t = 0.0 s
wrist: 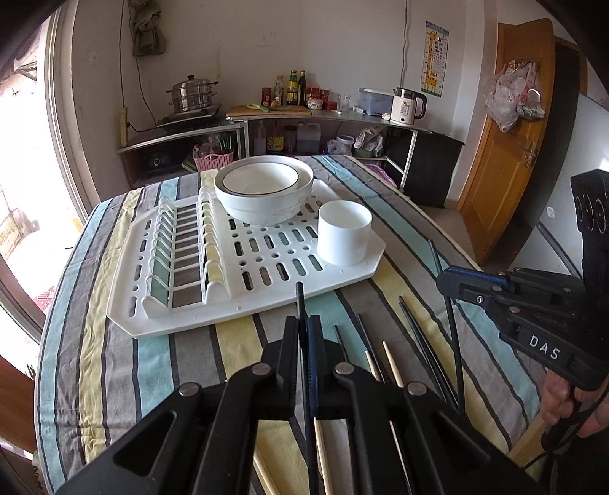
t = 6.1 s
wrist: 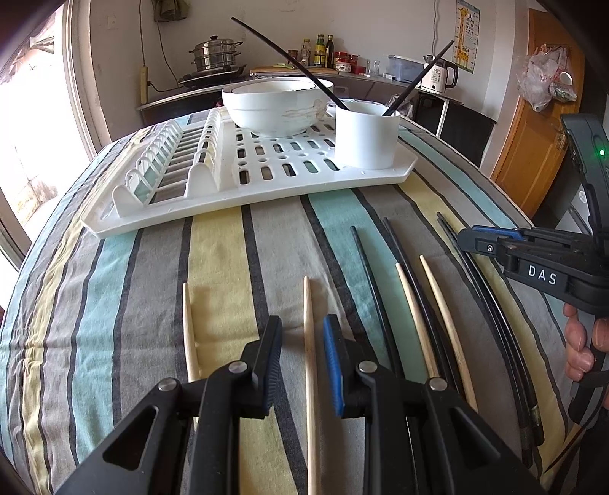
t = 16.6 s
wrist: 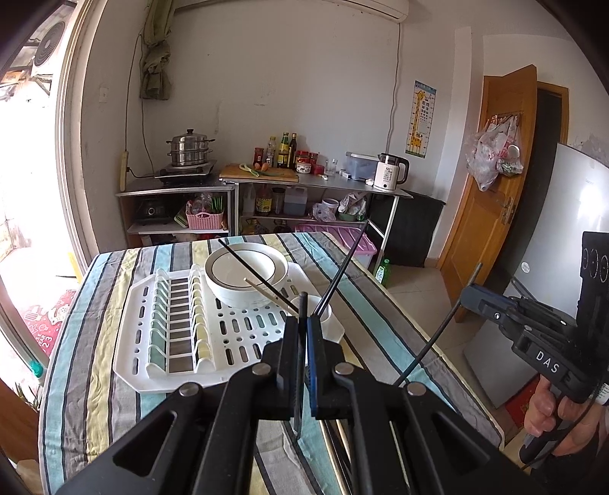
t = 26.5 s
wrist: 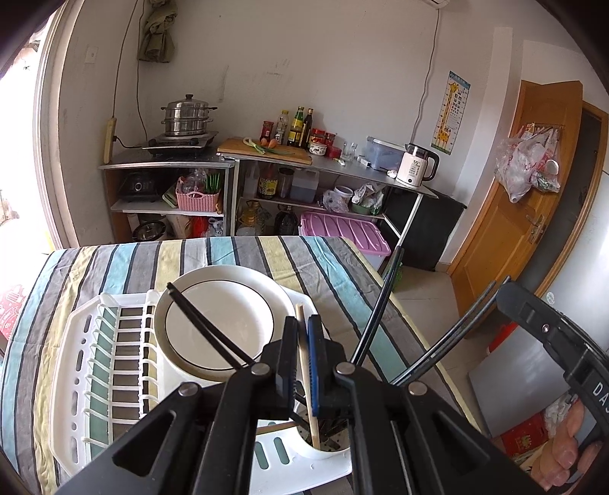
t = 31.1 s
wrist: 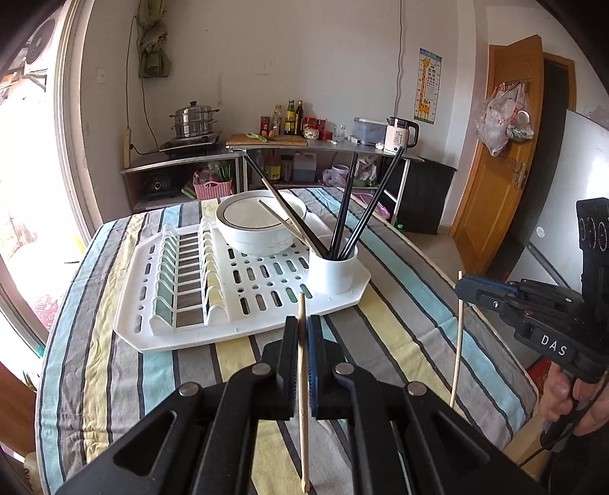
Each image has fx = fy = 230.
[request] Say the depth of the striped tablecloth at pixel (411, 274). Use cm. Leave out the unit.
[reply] 40.0
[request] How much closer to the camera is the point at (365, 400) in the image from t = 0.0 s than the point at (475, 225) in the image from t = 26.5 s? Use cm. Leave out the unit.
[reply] 152.5
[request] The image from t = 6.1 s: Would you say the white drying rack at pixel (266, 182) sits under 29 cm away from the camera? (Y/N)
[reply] Y.
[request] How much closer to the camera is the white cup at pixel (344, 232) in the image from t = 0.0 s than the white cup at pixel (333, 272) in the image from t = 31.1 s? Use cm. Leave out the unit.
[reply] 4.5
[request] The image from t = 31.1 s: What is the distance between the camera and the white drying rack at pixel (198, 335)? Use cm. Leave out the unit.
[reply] 26.1
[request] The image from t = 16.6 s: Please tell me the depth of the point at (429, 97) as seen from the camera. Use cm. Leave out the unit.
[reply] 141.0
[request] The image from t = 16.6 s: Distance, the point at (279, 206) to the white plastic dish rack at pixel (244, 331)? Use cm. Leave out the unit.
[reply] 136.0
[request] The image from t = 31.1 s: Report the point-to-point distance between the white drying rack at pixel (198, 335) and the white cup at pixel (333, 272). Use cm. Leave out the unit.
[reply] 19.3
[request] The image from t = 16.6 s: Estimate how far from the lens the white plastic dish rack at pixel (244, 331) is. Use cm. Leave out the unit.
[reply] 38.0
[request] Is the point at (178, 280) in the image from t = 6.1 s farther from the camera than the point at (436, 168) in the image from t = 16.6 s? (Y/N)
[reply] N.
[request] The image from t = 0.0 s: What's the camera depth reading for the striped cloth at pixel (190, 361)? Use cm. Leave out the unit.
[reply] 21.0
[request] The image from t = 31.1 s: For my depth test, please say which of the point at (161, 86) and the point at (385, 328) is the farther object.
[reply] point at (161, 86)
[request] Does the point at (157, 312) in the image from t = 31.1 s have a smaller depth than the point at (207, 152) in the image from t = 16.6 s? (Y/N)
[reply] Y.
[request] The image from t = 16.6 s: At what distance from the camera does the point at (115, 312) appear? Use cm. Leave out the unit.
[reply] 35.5
